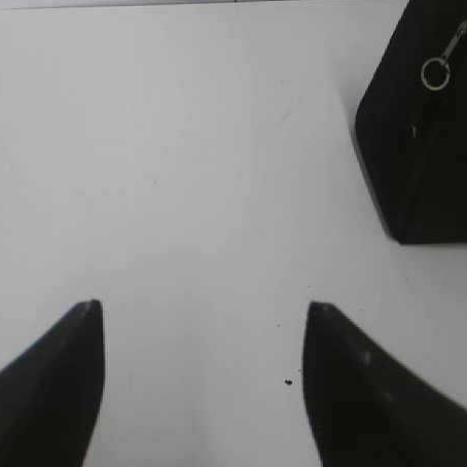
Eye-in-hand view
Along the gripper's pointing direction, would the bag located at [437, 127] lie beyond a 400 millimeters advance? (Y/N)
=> N
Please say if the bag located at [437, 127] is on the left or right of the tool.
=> right
